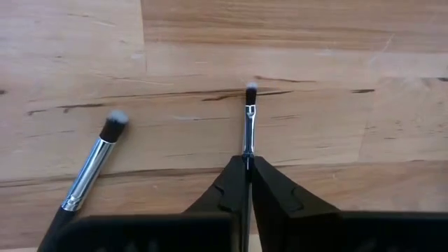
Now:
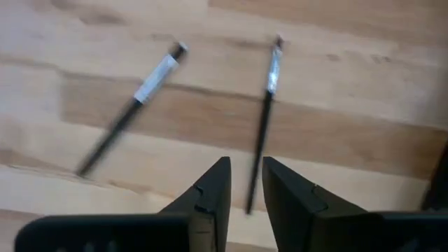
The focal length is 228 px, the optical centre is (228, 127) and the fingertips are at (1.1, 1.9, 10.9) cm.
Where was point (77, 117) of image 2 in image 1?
out of view
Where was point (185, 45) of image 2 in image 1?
[123, 115]
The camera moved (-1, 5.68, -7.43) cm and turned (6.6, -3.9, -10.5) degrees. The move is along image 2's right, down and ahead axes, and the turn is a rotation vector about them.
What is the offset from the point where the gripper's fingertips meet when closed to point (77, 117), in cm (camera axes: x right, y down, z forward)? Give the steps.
In image 1: out of view, so can't triangulate
Depth by eye: about 17.6 cm
Right of the camera = (x - centre x) * depth / focal length = (77 - 228) * 17.6 / 228 = -11.7 cm
Down from the camera = (y - centre y) * depth / focal length = (117 - 127) * 17.6 / 228 = -0.8 cm
From the fingertips = (right, down, depth) - fingertips = (-11.7, -0.8, 17.6) - (1.1, 1.9, 10.9) = (-12.8, -2.7, 6.7) cm
Would closing now pinch that exact spot? no
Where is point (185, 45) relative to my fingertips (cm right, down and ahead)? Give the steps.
In image 1: (123, 115)
Lens distortion: small
With the camera's turn undone = (123, 115) rotated by (-6.6, 3.9, 10.5) degrees = (143, 124)
Disparity in y = 124 - 45 = 79 px
Pixels from centre = 124 - 127 = -3 px
Depth = (focal length * move down - pixels from centre * move ahead) / disparity = (228 * 5.68 - (-3) * (-7.43)) / 79 = (1295.04 - 22.29) / 79 = 1272.75 / 79 = 16.1 cm
Right of the camera = (x - centre x) * depth / focal length = (185 - 228) * 16.1 / 228 = -3.0 cm
Down from the camera = (y - centre y) * depth / focal length = (45 - 127) * 16.1 / 228 = -5.8 cm
From the fingertips = (right, down, depth) - fingertips = (-3.0, -5.8, 16.1) - (1.1, 1.9, 10.9) = (-4.1, -7.7, 5.2) cm
Would closing now pinch that exact spot? no
